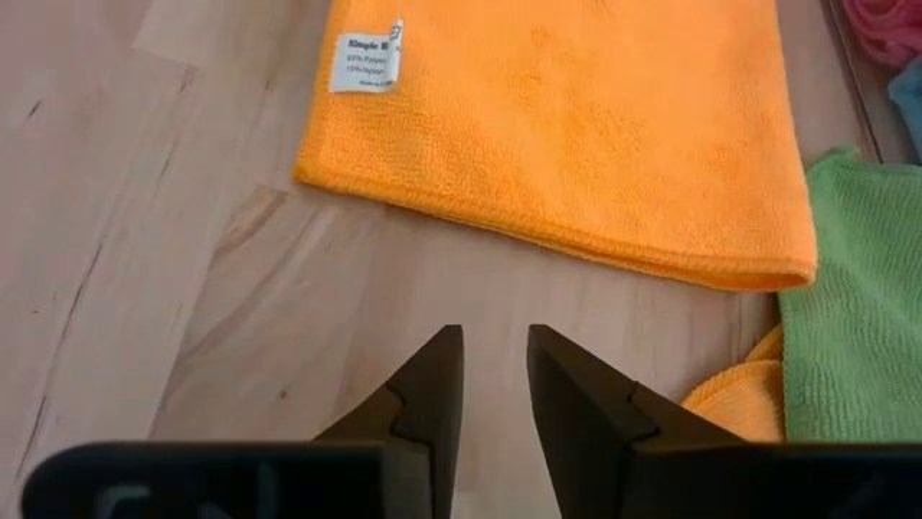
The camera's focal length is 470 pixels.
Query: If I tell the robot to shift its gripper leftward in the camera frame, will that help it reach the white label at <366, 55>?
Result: yes
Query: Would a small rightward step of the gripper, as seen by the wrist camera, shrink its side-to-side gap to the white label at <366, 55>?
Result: no
